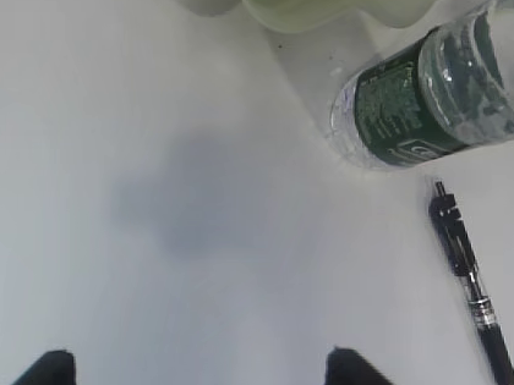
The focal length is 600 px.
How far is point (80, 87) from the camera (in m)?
0.304
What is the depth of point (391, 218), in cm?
35.7
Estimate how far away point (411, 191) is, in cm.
36.3
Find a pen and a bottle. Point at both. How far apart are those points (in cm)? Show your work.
Pen: at (443, 212), depth ≈ 36.1 cm
Bottle: at (492, 77), depth ≈ 24.6 cm
Difference in the image plane ≈ 5.8 cm
Depth difference = 36.1 - 24.6 = 11.5 cm
Straight-line distance = √(difference in the image plane² + depth difference²) = √(5.8² + 11.5²) = 12.9 cm
